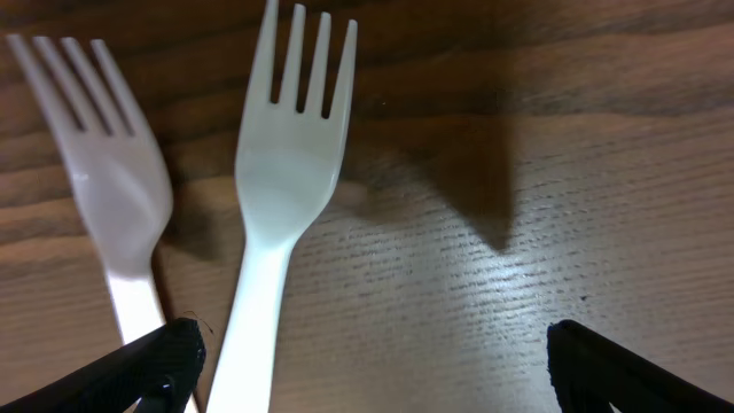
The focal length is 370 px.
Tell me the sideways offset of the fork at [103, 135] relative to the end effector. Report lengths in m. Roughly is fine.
For the fork at [103, 135]: 0.07 metres left.
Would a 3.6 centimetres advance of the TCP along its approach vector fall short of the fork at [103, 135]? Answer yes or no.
no
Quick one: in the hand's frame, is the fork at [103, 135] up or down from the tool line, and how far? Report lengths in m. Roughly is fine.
The gripper should go 0.05 metres up.
